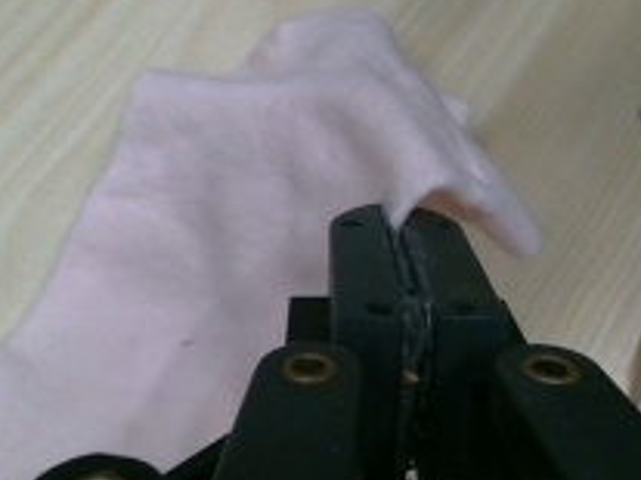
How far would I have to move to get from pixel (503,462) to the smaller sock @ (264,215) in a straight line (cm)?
7.4
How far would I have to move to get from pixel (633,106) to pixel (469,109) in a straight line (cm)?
4.6
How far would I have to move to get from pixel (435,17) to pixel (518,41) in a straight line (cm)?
2.4
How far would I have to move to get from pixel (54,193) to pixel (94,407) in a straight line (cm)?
5.9
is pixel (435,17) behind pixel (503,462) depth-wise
yes
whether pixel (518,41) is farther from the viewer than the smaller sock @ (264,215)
yes
